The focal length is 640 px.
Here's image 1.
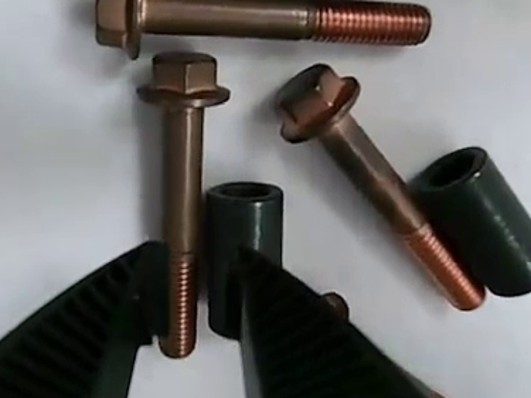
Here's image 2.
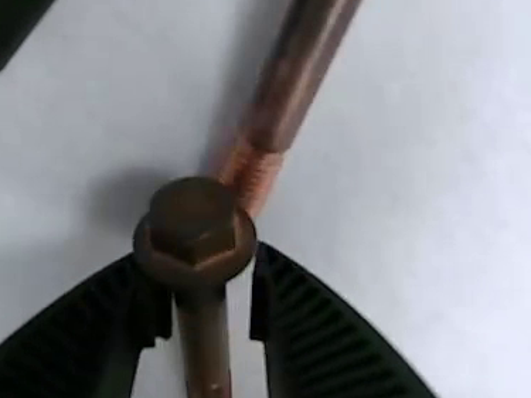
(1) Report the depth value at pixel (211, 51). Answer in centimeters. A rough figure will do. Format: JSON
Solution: {"estimate_cm": 11}
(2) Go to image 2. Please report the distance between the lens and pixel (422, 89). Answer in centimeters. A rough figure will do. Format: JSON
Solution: {"estimate_cm": 12}
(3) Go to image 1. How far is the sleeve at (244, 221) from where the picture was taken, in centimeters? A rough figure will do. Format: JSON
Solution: {"estimate_cm": 14}
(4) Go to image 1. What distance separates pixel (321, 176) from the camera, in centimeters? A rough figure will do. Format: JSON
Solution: {"estimate_cm": 16}
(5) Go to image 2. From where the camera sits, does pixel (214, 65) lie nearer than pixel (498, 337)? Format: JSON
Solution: {"estimate": true}
